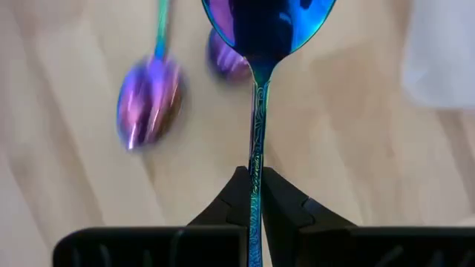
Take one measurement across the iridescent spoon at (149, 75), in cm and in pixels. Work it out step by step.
Physical size ≈ 3.6 cm
Edges: (131, 69), (178, 85)
Size in pixels = √((178 - 131)² + (85 - 69)²) = 50 px
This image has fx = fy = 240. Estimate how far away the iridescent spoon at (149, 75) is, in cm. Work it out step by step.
Distance from the camera = focal length · physical size / size in pixels = 240 · 3.6 / 50 = 17.3 cm
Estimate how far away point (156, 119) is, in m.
0.163
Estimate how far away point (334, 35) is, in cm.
17.2
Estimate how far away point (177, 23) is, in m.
0.173
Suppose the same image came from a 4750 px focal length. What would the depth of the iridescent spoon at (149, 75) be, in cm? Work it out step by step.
Distance from the camera = focal length · physical size / size in pixels = 4750 · 3.6 / 50 = 342.0 cm
